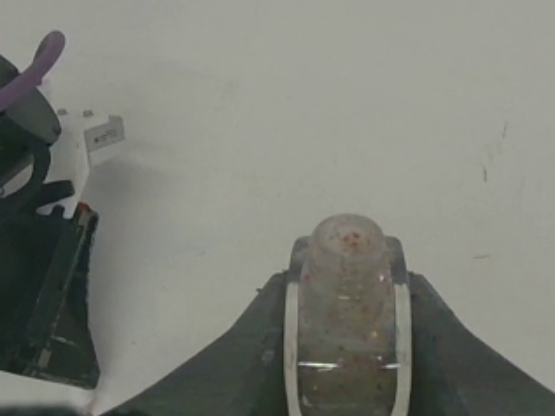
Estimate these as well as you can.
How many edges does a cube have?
A cube has twelve edges.
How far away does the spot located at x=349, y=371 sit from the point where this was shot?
~109 mm
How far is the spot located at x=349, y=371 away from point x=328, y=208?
~414 mm
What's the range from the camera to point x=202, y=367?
~95 mm
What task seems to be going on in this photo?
A gripper seems to be holding or moving a translucent, rounded object above a pale surface.
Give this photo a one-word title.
Gripped
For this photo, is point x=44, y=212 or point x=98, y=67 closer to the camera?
Point x=44, y=212
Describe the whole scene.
A gripper with dark sides and pale edges reaches in from the bottom, with a cloudy, translucent, rounded object between its fingers. Behind it is a plain pale surface with a few small marks. On the left is some dark equipment with a purple cable or tube and a small white part bearing a label.
